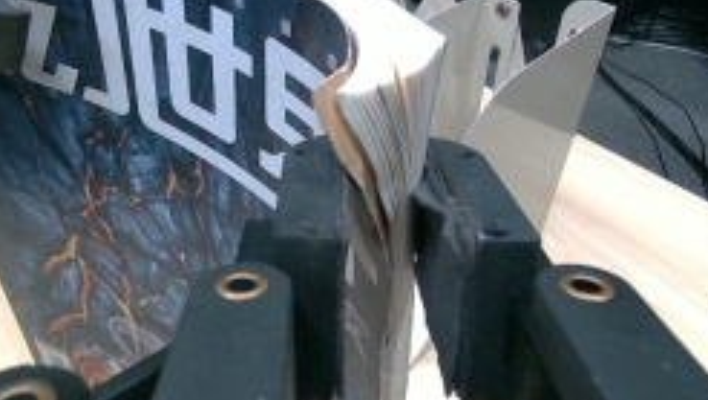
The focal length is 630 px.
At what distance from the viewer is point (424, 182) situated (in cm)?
9.6

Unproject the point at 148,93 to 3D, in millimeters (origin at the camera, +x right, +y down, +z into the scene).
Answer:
(-51, -26, 150)

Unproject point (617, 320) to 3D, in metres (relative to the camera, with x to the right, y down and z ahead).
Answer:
(0.027, 0.013, 0.068)

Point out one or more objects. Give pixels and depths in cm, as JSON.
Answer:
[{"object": "rack", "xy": [522, 76], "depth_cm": 26.3}, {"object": "magazine", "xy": [151, 148], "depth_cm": 16.1}]

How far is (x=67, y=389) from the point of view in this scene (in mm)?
59

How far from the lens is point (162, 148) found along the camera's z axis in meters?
0.159

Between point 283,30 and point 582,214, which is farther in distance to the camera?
point 582,214

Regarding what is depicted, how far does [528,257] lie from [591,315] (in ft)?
0.036

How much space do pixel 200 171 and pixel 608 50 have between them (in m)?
2.068

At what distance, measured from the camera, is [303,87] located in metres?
0.106

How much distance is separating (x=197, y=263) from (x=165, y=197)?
20 millimetres

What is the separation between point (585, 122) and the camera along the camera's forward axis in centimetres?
168.2

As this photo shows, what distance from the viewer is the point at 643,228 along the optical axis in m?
0.443

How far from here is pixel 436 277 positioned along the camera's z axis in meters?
0.089

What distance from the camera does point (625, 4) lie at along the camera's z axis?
204.0cm

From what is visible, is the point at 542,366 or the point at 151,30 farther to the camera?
the point at 151,30

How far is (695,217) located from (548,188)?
5.93 inches

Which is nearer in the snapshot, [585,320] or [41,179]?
[585,320]
